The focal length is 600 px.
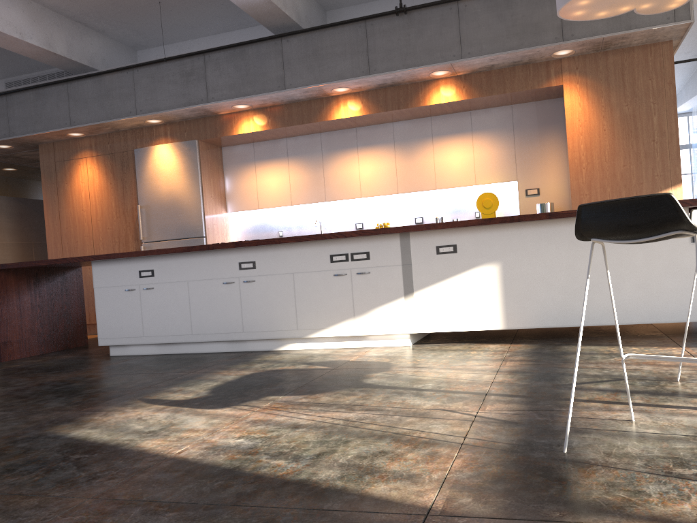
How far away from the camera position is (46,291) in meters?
6.49

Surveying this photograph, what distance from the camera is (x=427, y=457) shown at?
2.09m

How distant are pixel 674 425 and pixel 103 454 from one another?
7.25ft

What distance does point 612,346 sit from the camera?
13.5 ft

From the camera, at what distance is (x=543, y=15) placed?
5984mm

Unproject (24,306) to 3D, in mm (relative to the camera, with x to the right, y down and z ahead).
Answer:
(-3600, 331, 6213)

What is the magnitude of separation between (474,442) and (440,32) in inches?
203

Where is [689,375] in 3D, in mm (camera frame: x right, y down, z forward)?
(1593, 509, 3041)

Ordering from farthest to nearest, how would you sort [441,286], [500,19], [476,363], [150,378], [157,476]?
1. [500,19]
2. [441,286]
3. [150,378]
4. [476,363]
5. [157,476]

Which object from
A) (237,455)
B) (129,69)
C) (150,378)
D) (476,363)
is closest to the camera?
(237,455)

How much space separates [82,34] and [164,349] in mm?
4562

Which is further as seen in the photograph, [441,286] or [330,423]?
[441,286]

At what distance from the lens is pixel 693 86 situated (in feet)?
39.2

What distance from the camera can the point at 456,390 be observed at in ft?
10.2

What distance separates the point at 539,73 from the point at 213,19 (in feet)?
13.7

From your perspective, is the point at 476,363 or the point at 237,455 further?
the point at 476,363

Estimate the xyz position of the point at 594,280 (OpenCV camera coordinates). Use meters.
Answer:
(1.61, 0.05, 4.41)

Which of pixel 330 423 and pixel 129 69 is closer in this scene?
pixel 330 423

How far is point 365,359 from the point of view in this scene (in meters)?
4.37

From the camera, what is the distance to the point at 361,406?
2.90 meters

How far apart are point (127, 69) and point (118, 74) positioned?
24cm

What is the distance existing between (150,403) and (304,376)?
937 mm

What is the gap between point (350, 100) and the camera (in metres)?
7.11
